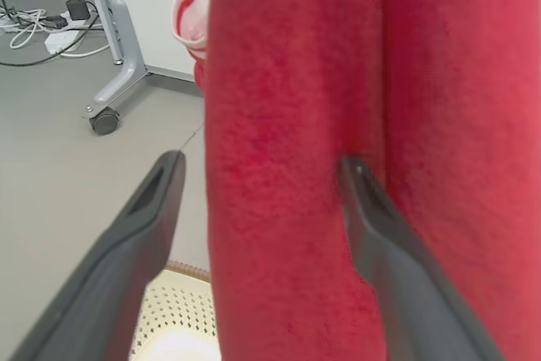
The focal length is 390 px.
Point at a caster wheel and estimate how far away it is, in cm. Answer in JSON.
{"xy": [107, 120], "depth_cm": 85.9}
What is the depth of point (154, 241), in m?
0.081
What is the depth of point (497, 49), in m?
0.092
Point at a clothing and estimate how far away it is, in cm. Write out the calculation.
Position in the image: (374, 43)
Edge pixels: (207, 153), (539, 145)
Size in pixels = sqrt((539 - 207)**2 + (153 - 145)**2) = 332 px
Actual size ~ 8.6 cm
Depth = focal length * actual size / size in pixels = 390 * 8.6 / 332 = 10.1 cm
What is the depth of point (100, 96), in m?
0.849
